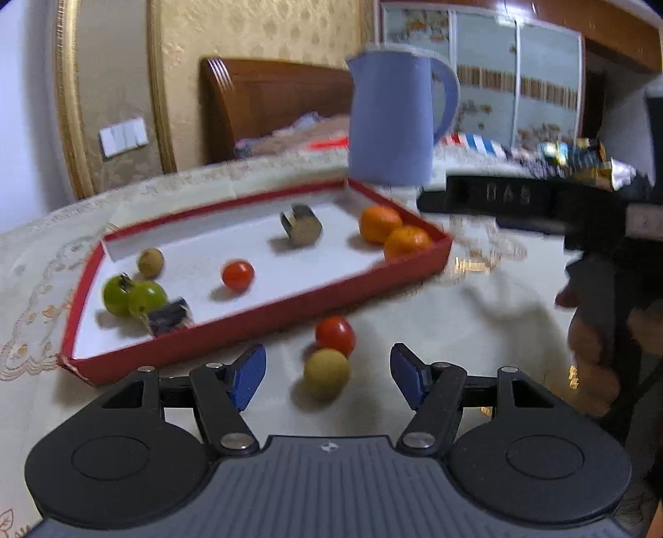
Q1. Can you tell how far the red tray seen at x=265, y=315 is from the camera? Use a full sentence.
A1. The red tray seen at x=265, y=315 is at a depth of 0.197 m.

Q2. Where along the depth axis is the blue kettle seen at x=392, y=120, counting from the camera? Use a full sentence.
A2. The distance between the lens and the blue kettle seen at x=392, y=120 is 0.430 m.

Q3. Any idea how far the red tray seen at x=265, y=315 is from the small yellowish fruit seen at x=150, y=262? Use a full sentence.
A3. The real-world distance between the red tray seen at x=265, y=315 and the small yellowish fruit seen at x=150, y=262 is approximately 0.146 m.

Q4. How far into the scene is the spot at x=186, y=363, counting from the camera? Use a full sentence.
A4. Seen from the camera, the spot at x=186, y=363 lies at a depth of 0.186 m.

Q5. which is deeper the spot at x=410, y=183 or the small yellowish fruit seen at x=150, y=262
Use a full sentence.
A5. Seen from the camera, of the spot at x=410, y=183 and the small yellowish fruit seen at x=150, y=262 the further one is the spot at x=410, y=183.

